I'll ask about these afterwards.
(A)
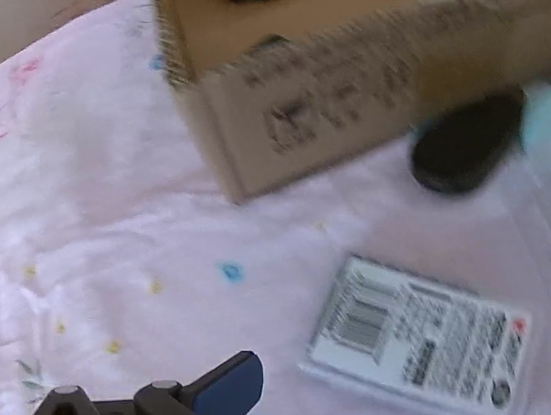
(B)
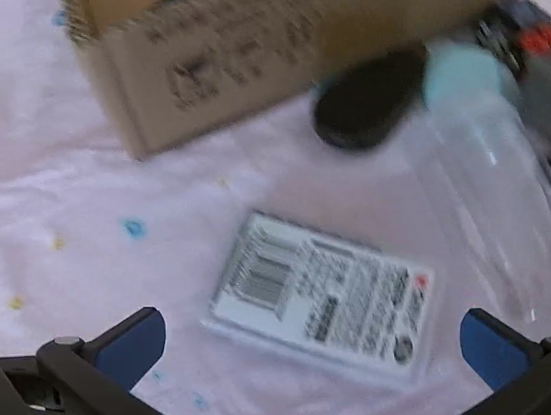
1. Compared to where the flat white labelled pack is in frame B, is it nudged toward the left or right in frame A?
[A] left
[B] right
[B] right
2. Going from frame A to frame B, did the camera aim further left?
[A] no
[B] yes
[A] no
